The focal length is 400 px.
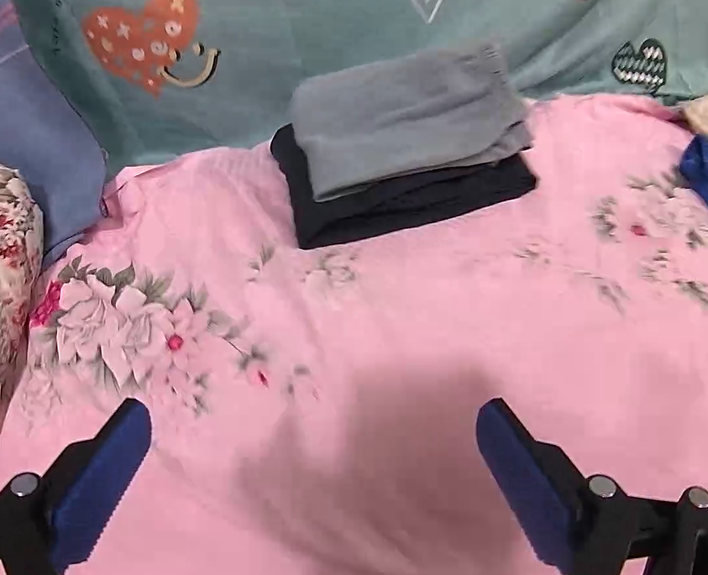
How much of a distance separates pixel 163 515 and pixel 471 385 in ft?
0.744

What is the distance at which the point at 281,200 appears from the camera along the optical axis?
0.397 metres

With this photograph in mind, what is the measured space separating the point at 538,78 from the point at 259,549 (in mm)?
618

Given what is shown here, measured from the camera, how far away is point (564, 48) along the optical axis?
17.82 inches

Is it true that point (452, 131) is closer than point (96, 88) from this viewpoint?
Yes

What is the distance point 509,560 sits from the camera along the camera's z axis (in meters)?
0.178

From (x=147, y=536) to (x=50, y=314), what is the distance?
0.273m

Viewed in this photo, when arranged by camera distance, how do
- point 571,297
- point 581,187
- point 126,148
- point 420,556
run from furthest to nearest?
point 126,148 > point 581,187 > point 571,297 > point 420,556

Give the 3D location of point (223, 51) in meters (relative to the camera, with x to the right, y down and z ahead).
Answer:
(-0.146, -0.277, 0.394)

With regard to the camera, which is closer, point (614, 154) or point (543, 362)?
point (543, 362)

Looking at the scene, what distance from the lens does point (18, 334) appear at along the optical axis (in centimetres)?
32.2

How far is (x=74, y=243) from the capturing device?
40.5 centimetres

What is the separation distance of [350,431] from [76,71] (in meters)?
0.528

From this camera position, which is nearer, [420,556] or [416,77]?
[420,556]

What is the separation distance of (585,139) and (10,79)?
72.0 cm

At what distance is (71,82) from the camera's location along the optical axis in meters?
0.379

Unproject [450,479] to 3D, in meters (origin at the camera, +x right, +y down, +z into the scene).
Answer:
(0.061, 0.115, 0.221)

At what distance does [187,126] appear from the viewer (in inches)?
18.40

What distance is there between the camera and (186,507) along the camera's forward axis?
0.721 ft

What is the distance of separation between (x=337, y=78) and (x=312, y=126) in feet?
0.213

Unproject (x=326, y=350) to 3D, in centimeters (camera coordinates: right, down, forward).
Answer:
(-2.0, 4.6, 29.4)

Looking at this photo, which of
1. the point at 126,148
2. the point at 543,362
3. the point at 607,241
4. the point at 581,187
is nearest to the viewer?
the point at 543,362

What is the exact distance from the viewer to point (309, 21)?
0.389 metres
